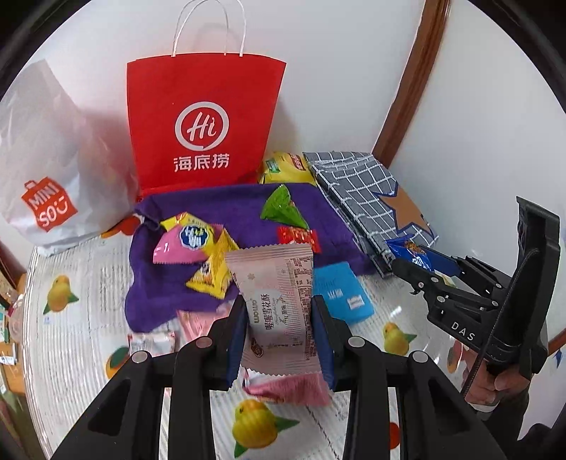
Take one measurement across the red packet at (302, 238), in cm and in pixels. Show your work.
Real span ≈ 7.4 cm
Edge pixels: (276, 232), (318, 242)
Span in the image = √((318 − 276)² + (242 − 232)²) = 43 px
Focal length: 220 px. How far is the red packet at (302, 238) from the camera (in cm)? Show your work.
Depth = focal length × real span ÷ span in the image = 220 × 7.4 ÷ 43 = 37.9 cm
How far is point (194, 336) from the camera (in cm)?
22.0
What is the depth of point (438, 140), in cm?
45.2
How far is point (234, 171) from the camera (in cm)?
36.5
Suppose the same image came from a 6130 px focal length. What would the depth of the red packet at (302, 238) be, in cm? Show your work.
Depth = focal length × real span ÷ span in the image = 6130 × 7.4 ÷ 43 = 1054.9 cm
